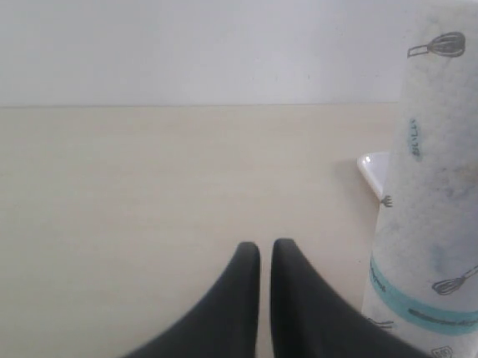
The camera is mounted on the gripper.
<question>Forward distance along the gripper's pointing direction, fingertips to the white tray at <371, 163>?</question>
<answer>38.0 centimetres</answer>
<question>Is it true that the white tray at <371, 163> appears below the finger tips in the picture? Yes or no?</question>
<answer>no</answer>
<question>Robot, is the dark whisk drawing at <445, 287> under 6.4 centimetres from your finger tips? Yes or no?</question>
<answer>no</answer>
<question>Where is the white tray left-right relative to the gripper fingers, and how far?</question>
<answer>right by 12.9 centimetres</answer>
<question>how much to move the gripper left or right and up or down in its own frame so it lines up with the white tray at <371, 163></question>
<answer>right by 12.9 centimetres, down by 8.8 centimetres</answer>
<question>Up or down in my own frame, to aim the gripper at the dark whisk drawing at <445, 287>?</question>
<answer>down</answer>
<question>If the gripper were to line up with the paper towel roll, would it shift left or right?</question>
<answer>right</answer>
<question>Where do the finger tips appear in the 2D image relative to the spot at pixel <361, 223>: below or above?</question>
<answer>below</answer>
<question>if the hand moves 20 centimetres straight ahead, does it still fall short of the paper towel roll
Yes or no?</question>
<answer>no</answer>
